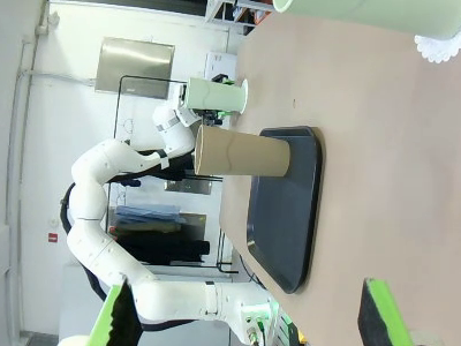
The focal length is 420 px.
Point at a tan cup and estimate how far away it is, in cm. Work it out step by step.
Pixel: (226, 152)
Edges: (195, 150), (289, 152)
Size in pixels = √((289 − 195)² + (152 − 150)²) = 94 px
True size ≈ 16.3 cm
Distance = focal length × true size ÷ size in pixels = 420 × 16.3 ÷ 94 = 72.8 cm
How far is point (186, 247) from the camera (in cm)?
434.2
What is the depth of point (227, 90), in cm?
110.5
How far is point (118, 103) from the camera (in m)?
4.37
